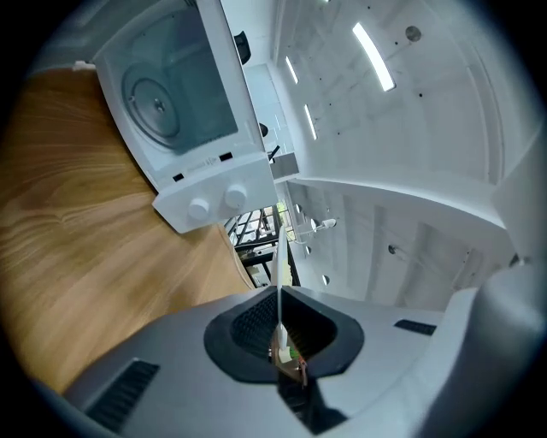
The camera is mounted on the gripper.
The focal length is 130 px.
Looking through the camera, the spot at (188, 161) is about 7.5 inches away.
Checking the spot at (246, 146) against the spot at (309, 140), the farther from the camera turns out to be the spot at (309, 140).
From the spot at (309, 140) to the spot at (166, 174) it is 228.7 inches.
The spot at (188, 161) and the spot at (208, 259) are 11.8 inches apart.
